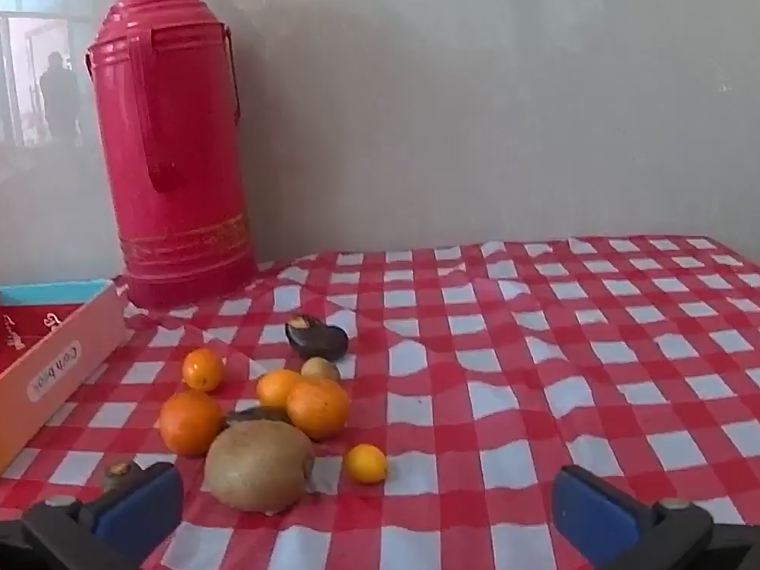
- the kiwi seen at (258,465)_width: 5.6 cm
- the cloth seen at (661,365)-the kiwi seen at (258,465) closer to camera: the kiwi
